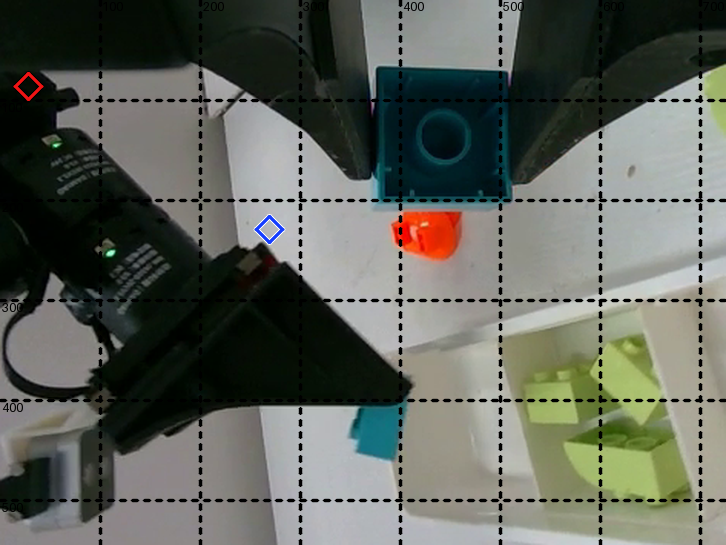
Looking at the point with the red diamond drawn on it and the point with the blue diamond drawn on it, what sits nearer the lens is the point with the red diamond drawn on it.
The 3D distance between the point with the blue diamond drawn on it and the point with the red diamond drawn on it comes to 38.8 cm.
